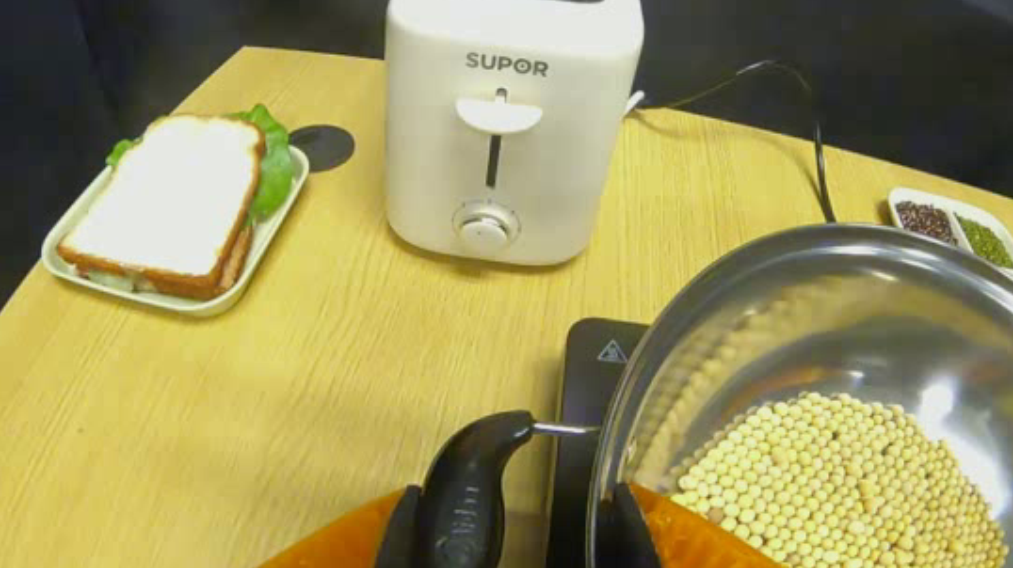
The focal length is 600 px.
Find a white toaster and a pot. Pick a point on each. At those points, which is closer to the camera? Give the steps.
White toaster: pixel (511, 46), depth: about 25.1 cm
Pot: pixel (870, 313), depth: about 22.5 cm
Compare the depths: 22.5 < 25.1
Closer: pot
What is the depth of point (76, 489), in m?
0.197
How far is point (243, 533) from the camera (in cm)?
20.9
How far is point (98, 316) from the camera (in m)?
0.270
